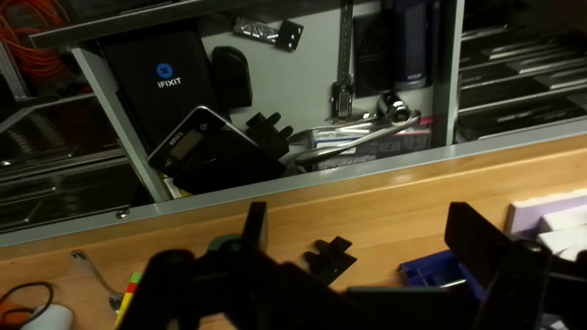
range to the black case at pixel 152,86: 488 millimetres
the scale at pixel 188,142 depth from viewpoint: 537 millimetres
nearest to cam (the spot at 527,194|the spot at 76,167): The spot at 527,194
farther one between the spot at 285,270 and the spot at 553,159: The spot at 553,159
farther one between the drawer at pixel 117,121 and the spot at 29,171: The spot at 29,171
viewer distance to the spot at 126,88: 488 millimetres
